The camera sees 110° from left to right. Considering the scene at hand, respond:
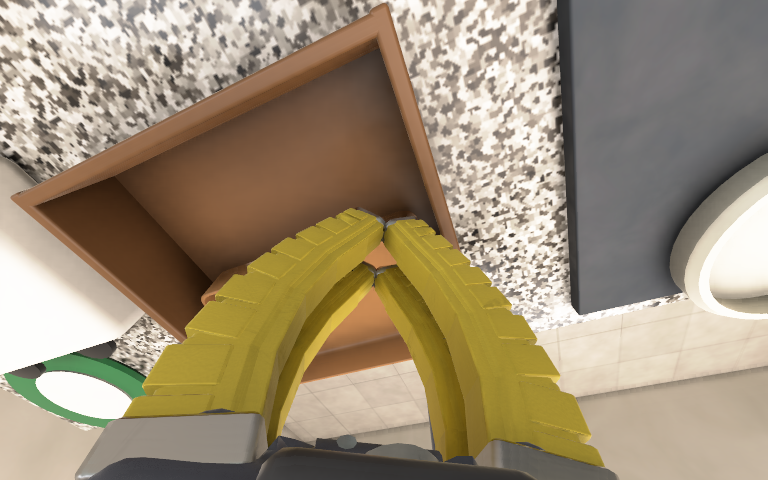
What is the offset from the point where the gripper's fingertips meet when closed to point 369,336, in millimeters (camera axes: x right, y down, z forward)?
(-12, 91, 127)

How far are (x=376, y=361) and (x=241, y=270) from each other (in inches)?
5.66

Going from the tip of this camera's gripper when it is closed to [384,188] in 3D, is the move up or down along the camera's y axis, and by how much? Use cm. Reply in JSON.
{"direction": "up", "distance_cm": 4.3}

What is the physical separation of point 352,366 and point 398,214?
0.520ft

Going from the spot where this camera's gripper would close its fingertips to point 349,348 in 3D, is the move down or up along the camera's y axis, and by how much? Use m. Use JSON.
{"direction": "down", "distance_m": 0.105}

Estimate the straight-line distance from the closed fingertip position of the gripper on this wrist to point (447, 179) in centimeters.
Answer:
8.5

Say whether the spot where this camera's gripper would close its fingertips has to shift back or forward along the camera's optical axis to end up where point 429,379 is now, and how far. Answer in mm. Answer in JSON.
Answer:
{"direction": "back", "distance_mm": 43}

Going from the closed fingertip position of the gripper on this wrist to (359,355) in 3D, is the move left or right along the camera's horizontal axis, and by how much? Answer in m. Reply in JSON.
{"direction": "left", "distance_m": 0.022}

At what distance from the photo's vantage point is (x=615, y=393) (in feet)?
5.461

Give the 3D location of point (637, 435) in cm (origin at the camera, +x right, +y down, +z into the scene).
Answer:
(138.0, 106.5, 148.3)

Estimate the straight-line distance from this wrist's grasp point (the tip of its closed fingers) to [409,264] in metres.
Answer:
0.035

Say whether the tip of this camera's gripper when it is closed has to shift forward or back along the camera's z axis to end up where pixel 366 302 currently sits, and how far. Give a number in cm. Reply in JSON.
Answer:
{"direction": "forward", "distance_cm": 10.2}

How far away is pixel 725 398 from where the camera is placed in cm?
147.2

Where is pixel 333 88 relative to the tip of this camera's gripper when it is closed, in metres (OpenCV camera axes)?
(-0.027, -0.096, 0.015)

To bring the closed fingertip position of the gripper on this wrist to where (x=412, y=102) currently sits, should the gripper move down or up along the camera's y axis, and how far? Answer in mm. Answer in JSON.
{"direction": "up", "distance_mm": 66}

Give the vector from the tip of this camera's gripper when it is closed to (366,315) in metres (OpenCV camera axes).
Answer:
(-0.014, 0.065, 0.111)

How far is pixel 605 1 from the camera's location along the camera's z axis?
0.133 meters

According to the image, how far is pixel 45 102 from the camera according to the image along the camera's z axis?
0.175 m

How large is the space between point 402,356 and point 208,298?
170mm

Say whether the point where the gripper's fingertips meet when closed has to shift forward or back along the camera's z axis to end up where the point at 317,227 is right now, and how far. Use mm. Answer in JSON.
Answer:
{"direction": "back", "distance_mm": 32}
